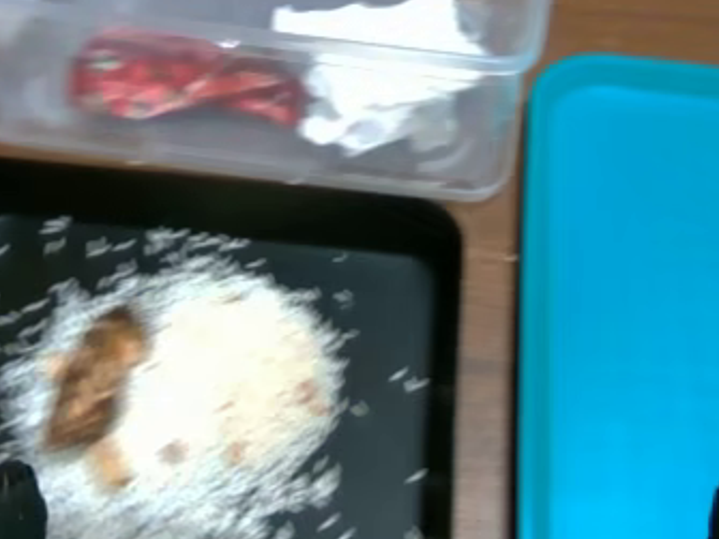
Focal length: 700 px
Compute the distance along the gripper's forward axis from the finger tips to the small brown food scrap seen at <93, 368>.
7 in
Identify whether the small brown food scrap seen at <93, 368> is left or right of the gripper in the image.
left
